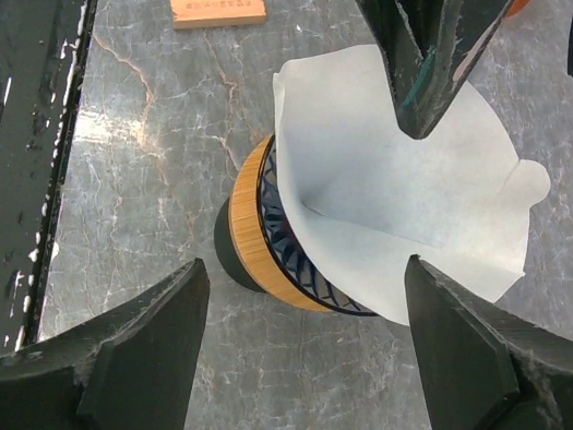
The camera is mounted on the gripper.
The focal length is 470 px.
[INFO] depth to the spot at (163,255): 36.1 centimetres.
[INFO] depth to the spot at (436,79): 12.2 centimetres.
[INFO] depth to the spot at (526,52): 47.1 centimetres.
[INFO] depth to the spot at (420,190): 19.5 centimetres.
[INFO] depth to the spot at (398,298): 17.1 centimetres.
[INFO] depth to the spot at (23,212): 34.1 centimetres.
